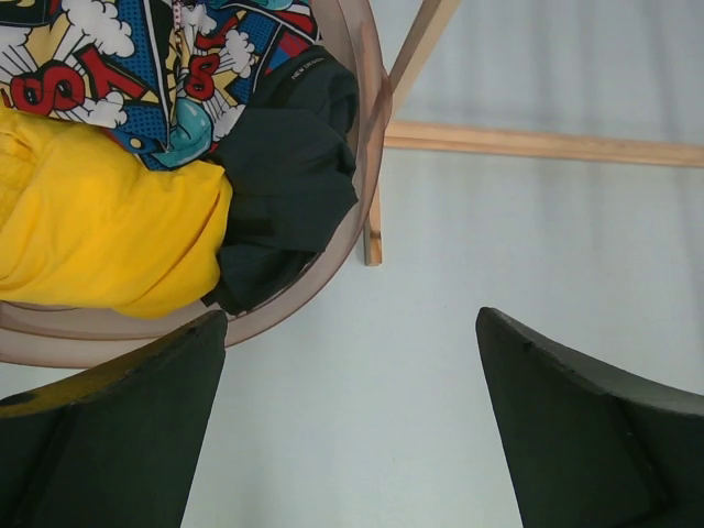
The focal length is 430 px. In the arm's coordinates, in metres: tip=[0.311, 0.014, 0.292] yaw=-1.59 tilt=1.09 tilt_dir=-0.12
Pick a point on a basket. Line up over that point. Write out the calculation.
Basket: pixel (330, 275)
Going straight down, the gripper lands at: (299, 337)
Gap right in the picture ≈ 0.017 m
Gap up in the picture ≈ 0.044 m
Picture right, in the arm's axes = (cos(yaw), sin(yaw)) = (cos(-1.59), sin(-1.59)) = (-0.019, -1.000)
Picture up, in the arm's axes = (-sin(yaw), cos(yaw)) = (1.000, -0.019)
Move = gap right · picture right + gap up · picture up = 0.017 · (-0.019, -1.000) + 0.044 · (1.000, -0.019) = (0.044, -0.018) m
Goal = tip + move = (0.311, 0.014) + (0.044, -0.018) = (0.355, -0.004) m
Distance to move = √(0.044² + (-0.018)²) = 0.048 m
Lined up before the move (within 0.02 m)? 0.048 ≥ 0.02, so no
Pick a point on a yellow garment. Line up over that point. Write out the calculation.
Yellow garment: pixel (99, 231)
Going straight down, the gripper lands at: (299, 337)
Gap right in the picture ≈ -0.143 m
Gap up in the picture ≈ 0.066 m
Picture right, in the arm's axes = (cos(yaw), sin(yaw)) = (cos(-1.59), sin(-1.59)) = (-0.019, -1.000)
Picture up, in the arm's axes = (-sin(yaw), cos(yaw)) = (1.000, -0.019)
Move = gap right · picture right + gap up · picture up = -0.143 · (-0.019, -1.000) + 0.066 · (1.000, -0.019) = (0.069, 0.142) m
Goal = tip + move = (0.311, 0.014) + (0.069, 0.142) = (0.380, 0.156) m
Distance to move = √(0.069² + 0.142²) = 0.158 m
Lined up before the move (within 0.02 m)? 0.158 ≥ 0.02, so no
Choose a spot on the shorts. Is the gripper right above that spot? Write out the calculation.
Shorts: pixel (165, 66)
Going straight down, the gripper lands at: (299, 337)
Gap right in the picture ≈ -0.107 m
Gap up in the picture ≈ 0.186 m
Picture right, in the arm's axes = (cos(yaw), sin(yaw)) = (cos(-1.59), sin(-1.59)) = (-0.019, -1.000)
Picture up, in the arm's axes = (-sin(yaw), cos(yaw)) = (1.000, -0.019)
Move = gap right · picture right + gap up · picture up = -0.107 · (-0.019, -1.000) + 0.186 · (1.000, -0.019) = (0.188, 0.103) m
Goal = tip + move = (0.311, 0.014) + (0.188, 0.103) = (0.499, 0.117) m
Distance to move = √(0.188² + 0.103²) = 0.214 m
Lined up (within 0.02 m)? 0.214 ≥ 0.02, so no
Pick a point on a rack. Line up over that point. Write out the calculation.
Rack: pixel (528, 143)
Going straight down, the gripper lands at: (299, 337)
Gap right in the picture ≈ 0.246 m
Gap up in the picture ≈ 0.209 m
Picture right, in the arm's axes = (cos(yaw), sin(yaw)) = (cos(-1.59), sin(-1.59)) = (-0.019, -1.000)
Picture up, in the arm's axes = (-sin(yaw), cos(yaw)) = (1.000, -0.019)
Move = gap right · picture right + gap up · picture up = 0.246 · (-0.019, -1.000) + 0.209 · (1.000, -0.019) = (0.204, -0.250) m
Goal = tip + move = (0.311, 0.014) + (0.204, -0.250) = (0.515, -0.236) m
Distance to move = √(0.204² + (-0.250)²) = 0.323 m
Lined up before the move (within 0.02 m)? 0.323 ≥ 0.02, so no
